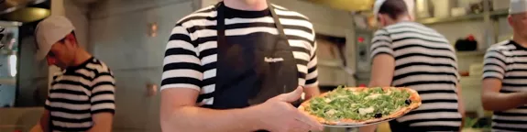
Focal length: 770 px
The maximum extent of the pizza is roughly 0.38m.
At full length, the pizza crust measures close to 0.37m.
